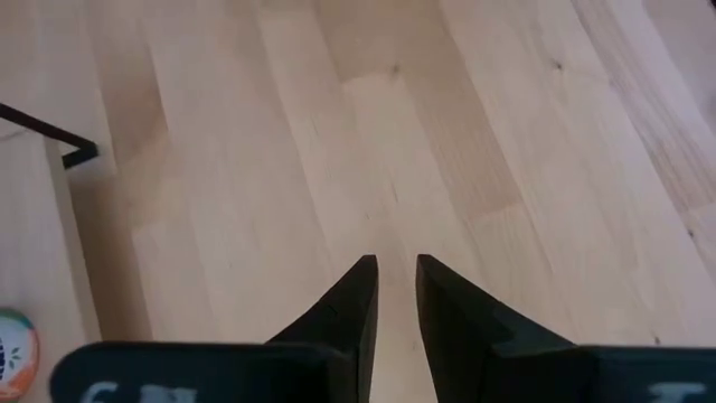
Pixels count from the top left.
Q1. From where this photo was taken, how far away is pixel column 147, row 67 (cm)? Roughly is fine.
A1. 30 centimetres

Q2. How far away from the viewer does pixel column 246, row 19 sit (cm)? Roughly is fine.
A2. 30 centimetres

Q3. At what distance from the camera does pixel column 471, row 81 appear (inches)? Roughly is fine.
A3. 11 inches

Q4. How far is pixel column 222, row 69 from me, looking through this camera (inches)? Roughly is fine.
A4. 11 inches

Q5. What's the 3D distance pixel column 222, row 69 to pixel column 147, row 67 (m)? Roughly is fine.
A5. 0.06 metres

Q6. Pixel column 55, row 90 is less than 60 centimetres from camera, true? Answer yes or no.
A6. yes

